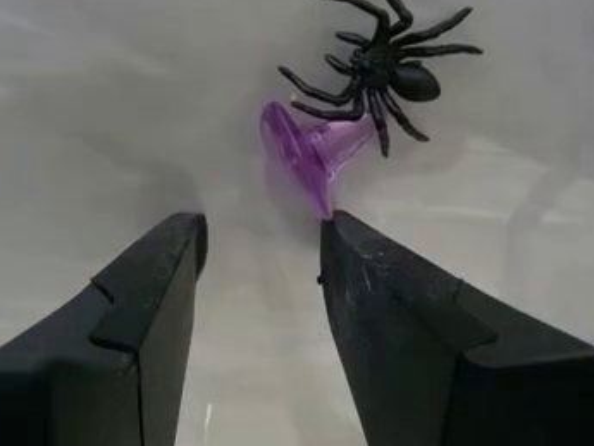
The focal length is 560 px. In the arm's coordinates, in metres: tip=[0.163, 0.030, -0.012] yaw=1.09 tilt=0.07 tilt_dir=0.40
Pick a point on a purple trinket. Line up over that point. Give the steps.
Purple trinket: at (310, 150)
Spot straight below the gripper: (272, 242)
Error right in the picture ≈ 0.005 m
Error up in the picture ≈ 0.022 m
Picture right, in the arm's axes = (cos(yaw), sin(yaw)) = (cos(1.09), sin(1.09)) = (0.462, 0.887)
Picture up, in the arm's axes = (-sin(yaw), cos(yaw)) = (-0.887, 0.462)
Move = error right × picture right + error up × picture up = 0.005 × (0.462, 0.887) + 0.022 × (-0.887, 0.462) = (-0.017, 0.015) m
New position = tip + move = (0.163, 0.030) + (-0.017, 0.015) = (0.146, 0.045) m
Length of the move = √((-0.017)² + 0.015²) = 0.023 m
Lined up before moving (within 0.02 m)? 0.023 ≥ 0.02, so no
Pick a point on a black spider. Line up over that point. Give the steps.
Black spider: at (384, 61)
Spot straight below the gripper: (272, 242)
Error right in the picture ≈ 0.017 m
Error up in the picture ≈ 0.037 m
Picture right, in the arm's axes = (cos(yaw), sin(yaw)) = (cos(1.09), sin(1.09)) = (0.462, 0.887)
Picture up, in the arm's axes = (-sin(yaw), cos(yaw)) = (-0.887, 0.462)
Move = error right × picture right + error up × picture up = 0.017 × (0.462, 0.887) + 0.037 × (-0.887, 0.462) = (-0.025, 0.032) m
New position = tip + move = (0.163, 0.030) + (-0.025, 0.032) = (0.138, 0.062) m
Length of the move = √((-0.025)² + 0.032²) = 0.041 m
Lined up before moving (within 0.02 m)? 0.041 ≥ 0.02, so no
